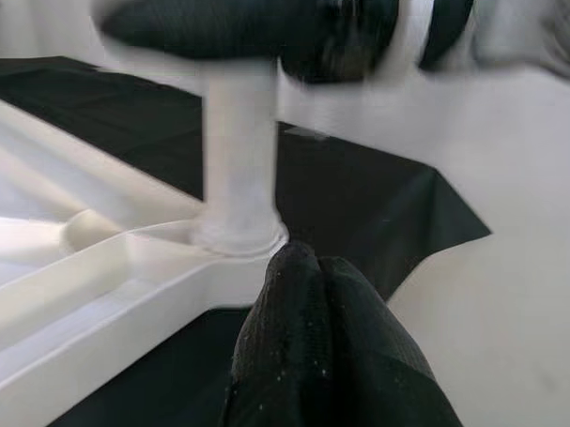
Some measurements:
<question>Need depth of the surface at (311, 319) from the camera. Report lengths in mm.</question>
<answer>About 65 millimetres.</answer>
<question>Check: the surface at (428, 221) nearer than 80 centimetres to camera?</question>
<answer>Yep.</answer>
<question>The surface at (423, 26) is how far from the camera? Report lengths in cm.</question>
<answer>About 11.3 centimetres.</answer>
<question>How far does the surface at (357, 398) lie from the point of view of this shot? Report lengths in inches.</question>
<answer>About 2.2 inches.</answer>
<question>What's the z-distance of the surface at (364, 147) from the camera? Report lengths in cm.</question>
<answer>About 49.5 centimetres.</answer>
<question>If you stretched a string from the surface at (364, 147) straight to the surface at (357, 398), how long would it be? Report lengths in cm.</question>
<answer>About 46.2 centimetres.</answer>
